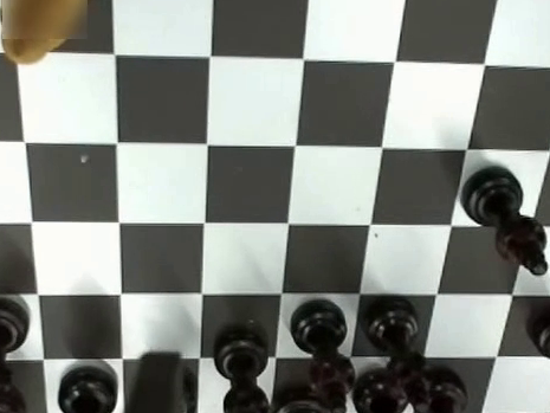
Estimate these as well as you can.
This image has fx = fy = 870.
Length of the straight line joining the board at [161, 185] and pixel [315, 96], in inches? 3.1 inches.
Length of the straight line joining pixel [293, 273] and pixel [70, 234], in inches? 4.2 inches.
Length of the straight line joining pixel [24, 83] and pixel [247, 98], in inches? 3.7 inches.
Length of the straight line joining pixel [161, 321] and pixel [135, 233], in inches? 2.0 inches.
